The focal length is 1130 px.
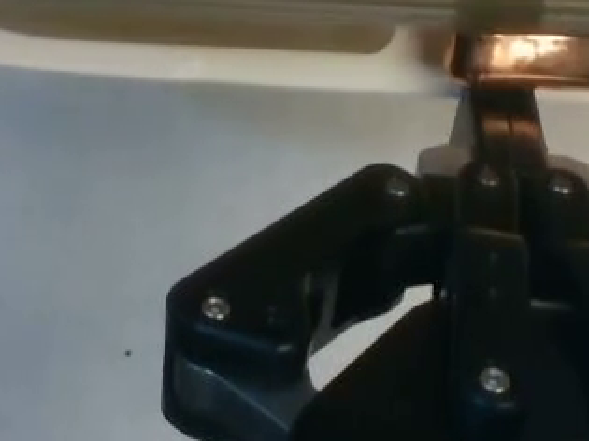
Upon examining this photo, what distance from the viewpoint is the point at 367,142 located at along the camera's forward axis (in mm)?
408

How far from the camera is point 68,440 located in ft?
1.432

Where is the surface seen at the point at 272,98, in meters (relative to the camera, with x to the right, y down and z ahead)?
(-0.008, -0.043, 0.403)

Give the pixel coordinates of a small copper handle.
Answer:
[550,62]

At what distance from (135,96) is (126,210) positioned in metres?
0.041

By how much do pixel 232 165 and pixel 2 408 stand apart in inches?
5.08

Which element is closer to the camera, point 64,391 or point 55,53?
point 55,53

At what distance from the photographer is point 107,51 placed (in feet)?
0.820

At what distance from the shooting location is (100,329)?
16.72 inches

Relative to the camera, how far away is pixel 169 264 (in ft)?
1.374

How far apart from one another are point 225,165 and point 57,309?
8.3 centimetres

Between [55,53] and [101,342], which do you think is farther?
[101,342]

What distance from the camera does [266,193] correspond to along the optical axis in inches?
16.24

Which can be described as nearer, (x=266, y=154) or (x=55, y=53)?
(x=55, y=53)

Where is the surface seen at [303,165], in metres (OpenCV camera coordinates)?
(0.003, -0.020, 0.410)

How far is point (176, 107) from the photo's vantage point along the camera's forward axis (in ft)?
1.324

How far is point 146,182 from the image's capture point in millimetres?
410

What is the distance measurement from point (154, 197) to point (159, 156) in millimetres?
15
